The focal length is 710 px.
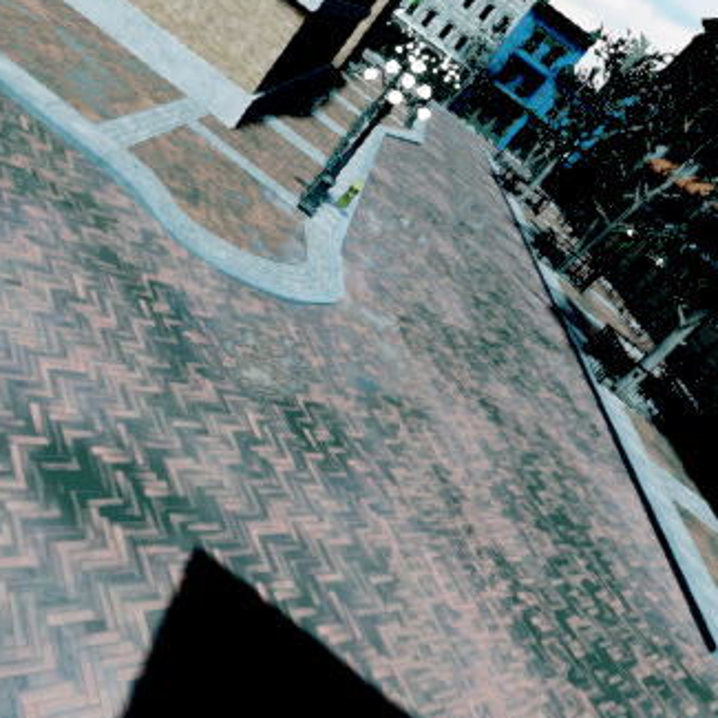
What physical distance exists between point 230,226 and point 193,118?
3.98m

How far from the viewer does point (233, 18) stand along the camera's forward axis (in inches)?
559

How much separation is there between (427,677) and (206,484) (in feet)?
8.55

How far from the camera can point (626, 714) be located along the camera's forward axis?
923 centimetres

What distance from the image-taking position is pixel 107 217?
8.99m

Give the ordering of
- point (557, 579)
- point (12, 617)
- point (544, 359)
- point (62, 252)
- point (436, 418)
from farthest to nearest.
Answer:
point (544, 359) → point (436, 418) → point (557, 579) → point (62, 252) → point (12, 617)

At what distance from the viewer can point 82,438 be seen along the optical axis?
613 cm

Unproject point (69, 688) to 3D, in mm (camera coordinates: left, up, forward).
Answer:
(1864, -2042, 4708)

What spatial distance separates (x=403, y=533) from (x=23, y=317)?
15.8ft

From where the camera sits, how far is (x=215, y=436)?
7449 mm

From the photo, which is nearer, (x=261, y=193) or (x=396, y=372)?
(x=396, y=372)

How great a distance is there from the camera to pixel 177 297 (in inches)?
348

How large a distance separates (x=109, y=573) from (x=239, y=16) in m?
12.6

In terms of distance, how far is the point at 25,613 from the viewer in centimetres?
479

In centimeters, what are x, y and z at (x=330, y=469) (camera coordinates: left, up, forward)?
(39, -119, 851)

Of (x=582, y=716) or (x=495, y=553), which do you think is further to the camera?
(x=495, y=553)

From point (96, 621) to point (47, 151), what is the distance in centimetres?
668

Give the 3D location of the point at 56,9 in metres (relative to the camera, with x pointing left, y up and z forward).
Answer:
(6.48, 7.45, 13.33)

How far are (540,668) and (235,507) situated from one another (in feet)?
12.8

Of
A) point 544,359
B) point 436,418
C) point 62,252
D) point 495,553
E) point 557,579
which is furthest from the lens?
point 544,359

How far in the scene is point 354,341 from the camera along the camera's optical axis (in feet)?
37.9

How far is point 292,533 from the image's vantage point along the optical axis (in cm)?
728

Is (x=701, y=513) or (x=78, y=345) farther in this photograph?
(x=701, y=513)
